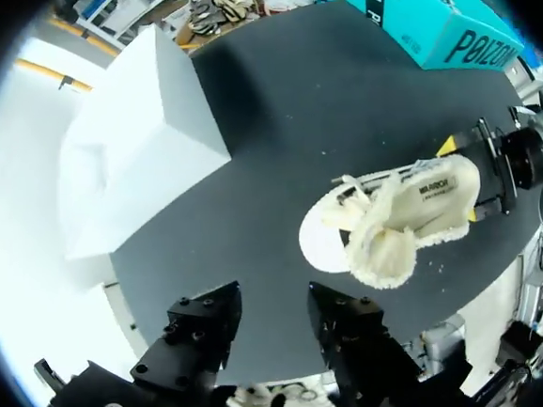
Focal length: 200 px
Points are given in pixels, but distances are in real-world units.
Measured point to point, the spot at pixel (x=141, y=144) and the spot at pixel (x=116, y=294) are 87.6 centimetres apart.
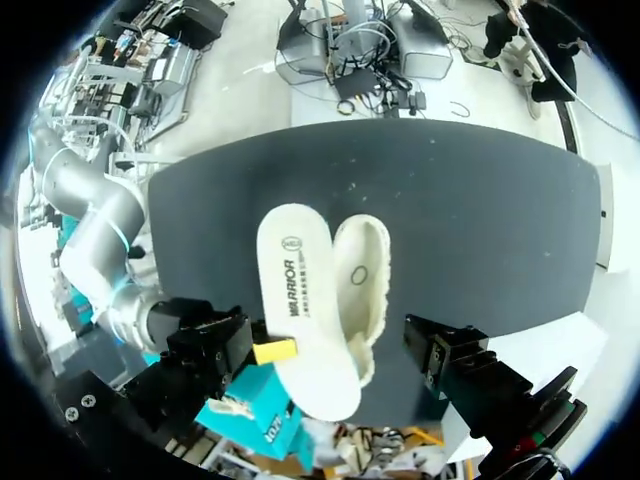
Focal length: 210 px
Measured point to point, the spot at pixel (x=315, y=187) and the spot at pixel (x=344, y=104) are 79.7 centimetres apart.
